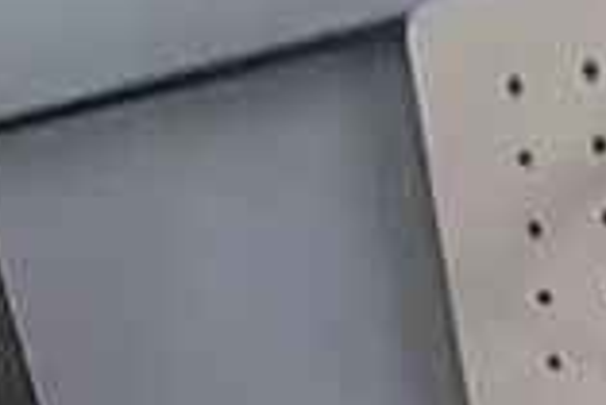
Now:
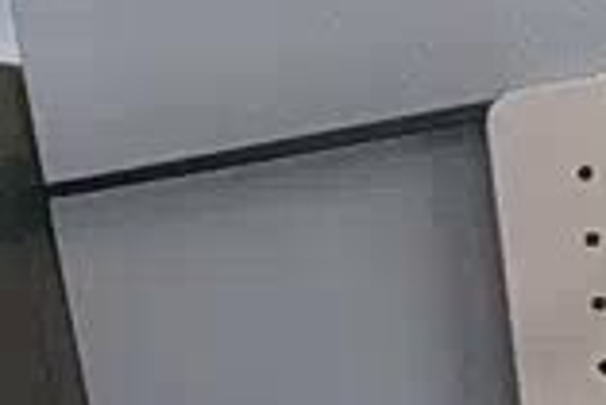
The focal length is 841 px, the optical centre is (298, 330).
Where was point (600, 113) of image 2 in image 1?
[527, 19]
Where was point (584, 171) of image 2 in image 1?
[514, 84]
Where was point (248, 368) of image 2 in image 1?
[182, 314]
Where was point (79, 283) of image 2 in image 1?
[3, 232]
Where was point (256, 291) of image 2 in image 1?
[183, 232]
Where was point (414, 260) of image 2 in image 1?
[344, 191]
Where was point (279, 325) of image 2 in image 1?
[210, 268]
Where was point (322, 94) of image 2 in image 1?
[237, 14]
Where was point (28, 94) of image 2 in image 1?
out of view
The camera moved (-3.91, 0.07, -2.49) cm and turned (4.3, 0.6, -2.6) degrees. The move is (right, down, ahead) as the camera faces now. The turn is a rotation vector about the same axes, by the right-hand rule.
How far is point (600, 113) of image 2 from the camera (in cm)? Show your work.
In image 1: (527, 19)
Lens distortion: small
With the camera's turn undone = (527, 19) rotated by (-4.3, -0.6, 2.6) degrees = (524, 100)
Shift in x = 524 - 600 = -76 px
Pixels from centre = 524 - 298 = 226 px
Depth = (focal length · move right - pixels from centre · move ahead) / shift = (841 · (-3.91) - 226 · (-2.49)) / (-76) = (-3288.31 - (-562.74)) / (-76) = -2725.57 / (-76) = 35.9 cm
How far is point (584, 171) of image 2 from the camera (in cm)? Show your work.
In image 1: (514, 84)
Lens distortion: small
With the camera's turn undone = (514, 84) rotated by (-4.3, -0.6, 2.6) degrees = (510, 161)
Shift in x = 510 - 584 = -74 px
Pixels from centre = 510 - 298 = 212 px
Depth = (focal length · move right - pixels from centre · move ahead) / shift = (841 · (-3.91) - 212 · (-2.49)) / (-74) = (-3288.31 - (-527.88)) / (-74) = -2760.43 / (-74) = 37.3 cm
